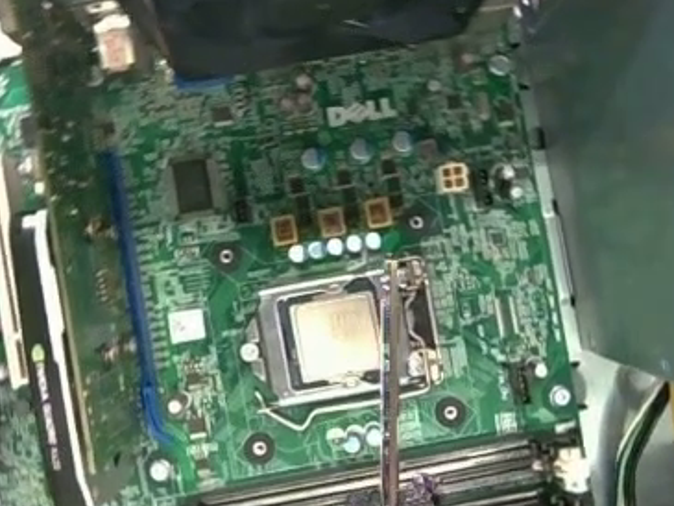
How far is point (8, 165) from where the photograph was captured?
0.28m

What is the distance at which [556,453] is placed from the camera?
0.28 metres

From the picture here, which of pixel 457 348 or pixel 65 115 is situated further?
pixel 457 348

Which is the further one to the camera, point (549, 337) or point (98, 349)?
point (549, 337)

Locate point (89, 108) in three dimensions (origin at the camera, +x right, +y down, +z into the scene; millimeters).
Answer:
(-90, -53, 265)

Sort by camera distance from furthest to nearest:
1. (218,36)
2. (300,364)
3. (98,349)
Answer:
(300,364), (98,349), (218,36)

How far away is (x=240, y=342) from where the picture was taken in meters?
0.29

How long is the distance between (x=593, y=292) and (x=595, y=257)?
1.6 cm

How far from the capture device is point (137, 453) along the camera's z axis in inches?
11.21

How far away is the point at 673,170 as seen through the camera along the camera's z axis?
195 millimetres

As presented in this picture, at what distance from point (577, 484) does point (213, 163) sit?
0.18m

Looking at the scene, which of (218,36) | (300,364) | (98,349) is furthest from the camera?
(300,364)

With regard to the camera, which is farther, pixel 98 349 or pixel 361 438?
pixel 361 438

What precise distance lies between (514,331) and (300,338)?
0.276 feet

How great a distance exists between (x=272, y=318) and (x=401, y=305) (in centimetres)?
5.0

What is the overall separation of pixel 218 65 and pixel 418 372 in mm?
138

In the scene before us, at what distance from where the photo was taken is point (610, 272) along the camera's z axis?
0.25 metres

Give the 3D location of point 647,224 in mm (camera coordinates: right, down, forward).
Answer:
(93, -9, 217)

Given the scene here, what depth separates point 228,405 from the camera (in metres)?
0.29

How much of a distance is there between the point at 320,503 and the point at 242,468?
33mm

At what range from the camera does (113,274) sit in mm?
260

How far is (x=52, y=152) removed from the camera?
0.22 meters

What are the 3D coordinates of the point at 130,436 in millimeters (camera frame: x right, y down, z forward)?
(-70, 62, 248)
